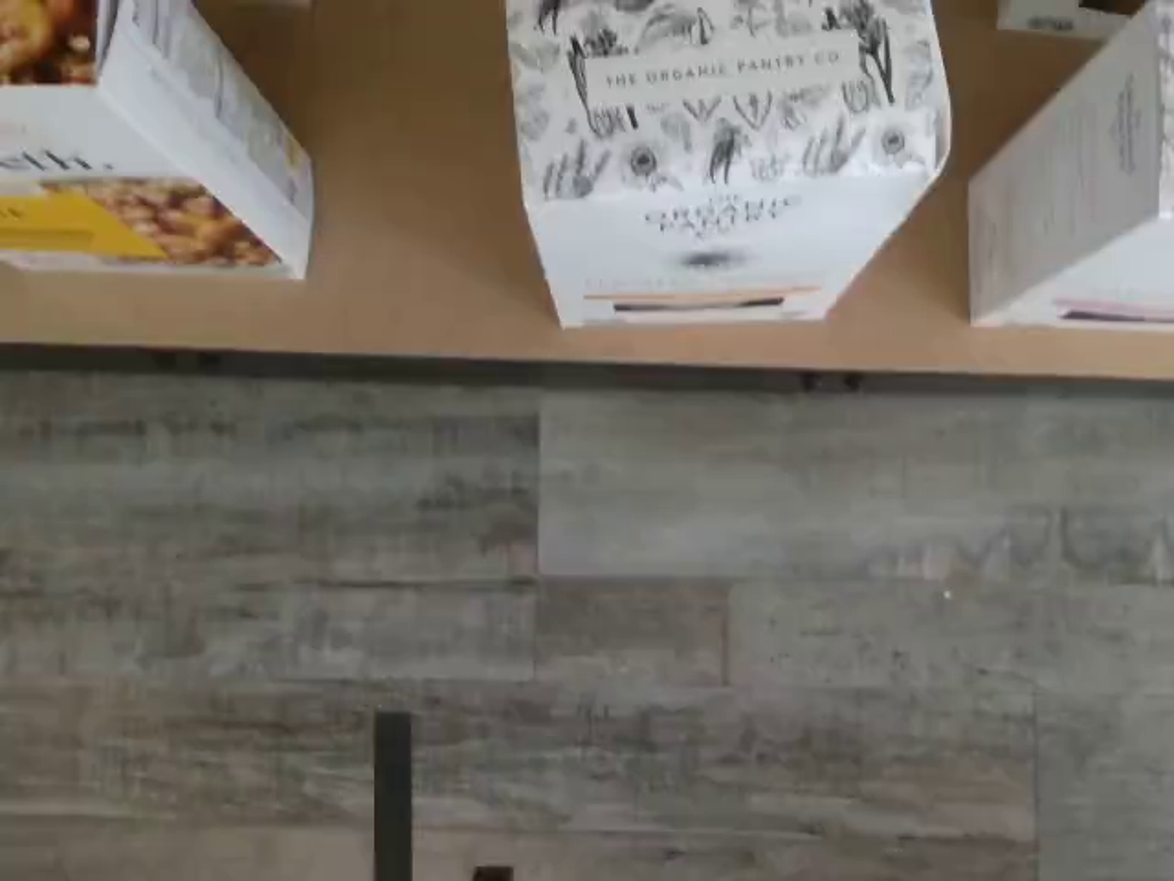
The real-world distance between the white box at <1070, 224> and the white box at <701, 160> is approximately 0.147 m.
